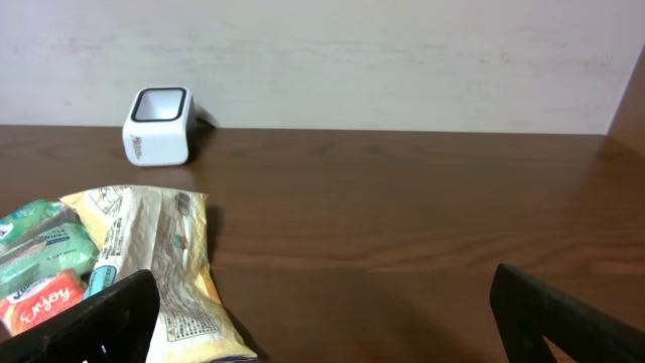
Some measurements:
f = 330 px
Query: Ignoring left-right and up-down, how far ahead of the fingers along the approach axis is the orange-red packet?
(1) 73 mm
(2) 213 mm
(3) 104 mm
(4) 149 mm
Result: (3) 104 mm
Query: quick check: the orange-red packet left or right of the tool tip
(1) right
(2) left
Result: (2) left
